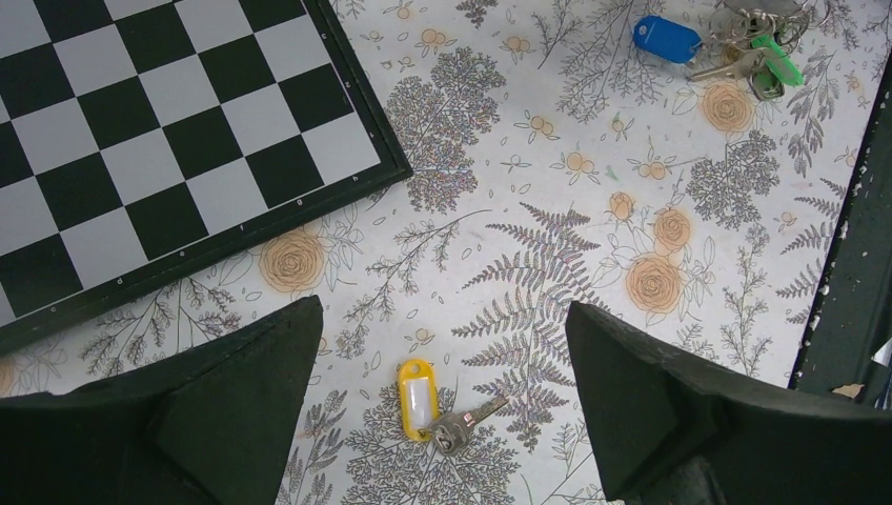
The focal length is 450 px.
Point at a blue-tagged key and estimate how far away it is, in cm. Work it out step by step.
Pixel: (667, 39)
Opposite edges: (635, 27), (697, 51)
Size in pixels = sqrt((697 - 635)**2 + (51 - 27)**2) = 66 px
Real size ~ 4.5 cm
Distance = focal length * real size / size in pixels = 450 * 4.5 / 66 = 30.7 cm
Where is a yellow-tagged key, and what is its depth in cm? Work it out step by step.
Pixel: (417, 383)
Opposite edges: (413, 360), (423, 439)
Size in pixels = sqrt((423 - 413)**2 + (439 - 360)**2) = 80 px
Real size ~ 4.7 cm
Distance = focal length * real size / size in pixels = 450 * 4.7 / 80 = 26.4 cm
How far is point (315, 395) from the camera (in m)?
0.271
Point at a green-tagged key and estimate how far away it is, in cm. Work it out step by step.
Pixel: (782, 67)
Opposite edges: (759, 37), (796, 86)
Size in pixels = sqrt((796 - 759)**2 + (86 - 37)**2) = 61 px
Real size ~ 4.3 cm
Distance = focal length * real size / size in pixels = 450 * 4.3 / 61 = 31.7 cm
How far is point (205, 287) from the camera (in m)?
0.272
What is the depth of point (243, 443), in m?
0.097
